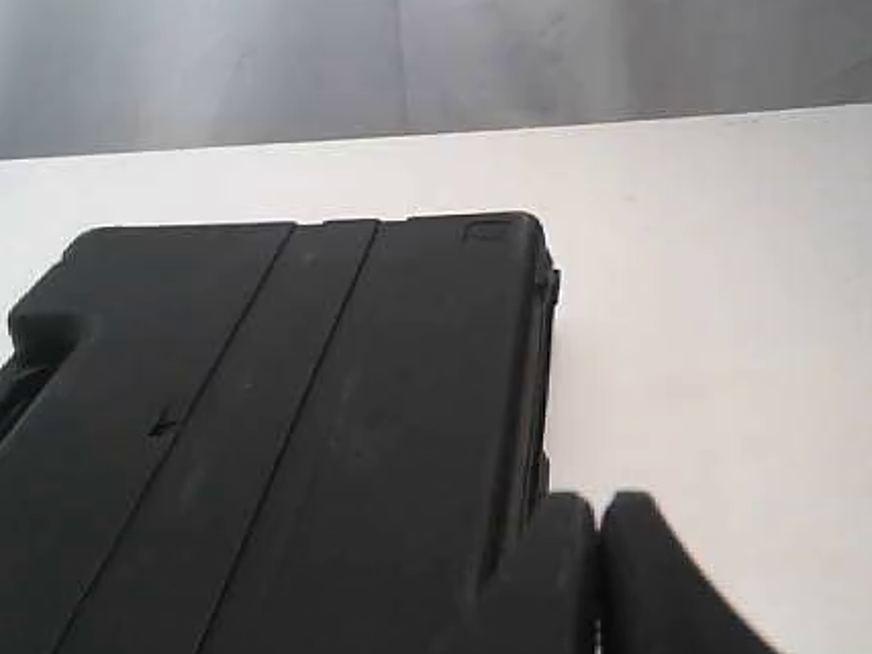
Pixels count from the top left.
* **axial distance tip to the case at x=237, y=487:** 176 millimetres
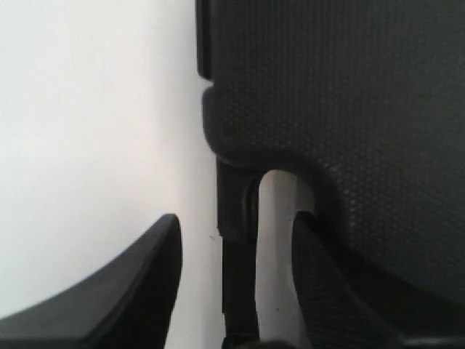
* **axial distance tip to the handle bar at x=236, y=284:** 21 millimetres
